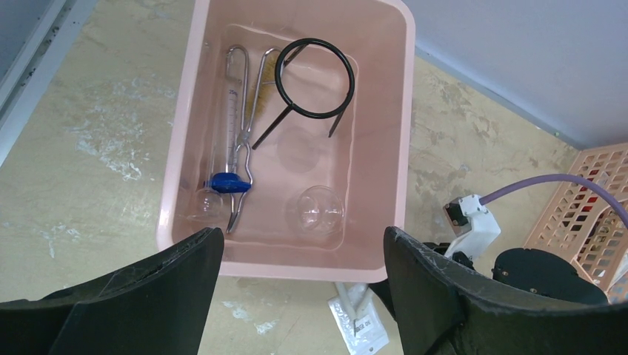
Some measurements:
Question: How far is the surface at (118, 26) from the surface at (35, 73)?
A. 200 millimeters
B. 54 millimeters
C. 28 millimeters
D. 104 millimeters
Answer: D

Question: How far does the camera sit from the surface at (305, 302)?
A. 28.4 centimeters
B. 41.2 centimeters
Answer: B

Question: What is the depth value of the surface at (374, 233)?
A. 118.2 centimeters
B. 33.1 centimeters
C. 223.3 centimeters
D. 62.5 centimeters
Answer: B

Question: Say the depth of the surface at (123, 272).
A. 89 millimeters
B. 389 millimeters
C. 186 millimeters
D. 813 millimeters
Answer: A

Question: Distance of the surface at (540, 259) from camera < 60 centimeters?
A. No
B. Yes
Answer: B

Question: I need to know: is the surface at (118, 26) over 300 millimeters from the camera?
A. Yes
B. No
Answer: A

